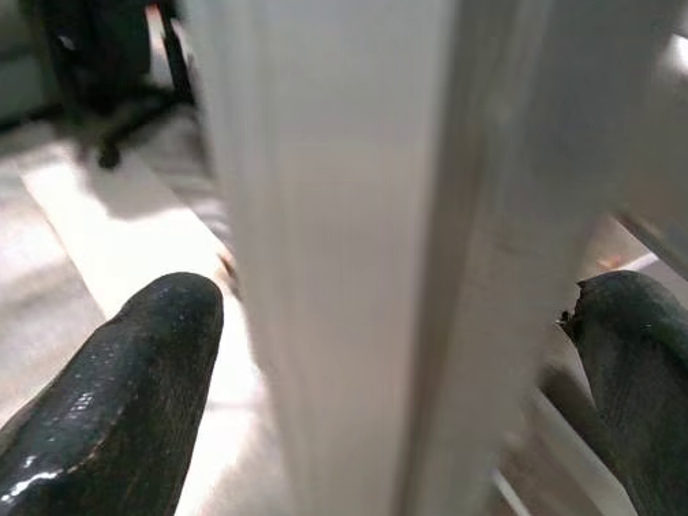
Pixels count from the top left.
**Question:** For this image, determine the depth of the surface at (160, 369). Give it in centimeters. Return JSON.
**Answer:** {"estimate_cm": 7}

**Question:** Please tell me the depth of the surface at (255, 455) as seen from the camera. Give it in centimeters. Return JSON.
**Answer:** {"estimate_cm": 86}

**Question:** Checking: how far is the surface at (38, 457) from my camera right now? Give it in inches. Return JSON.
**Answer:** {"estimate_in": 2}

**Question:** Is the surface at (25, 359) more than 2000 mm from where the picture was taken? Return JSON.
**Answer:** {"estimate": false}

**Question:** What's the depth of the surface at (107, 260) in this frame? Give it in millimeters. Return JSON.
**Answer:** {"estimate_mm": 1199}

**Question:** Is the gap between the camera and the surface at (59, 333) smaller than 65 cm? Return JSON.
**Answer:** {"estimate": false}

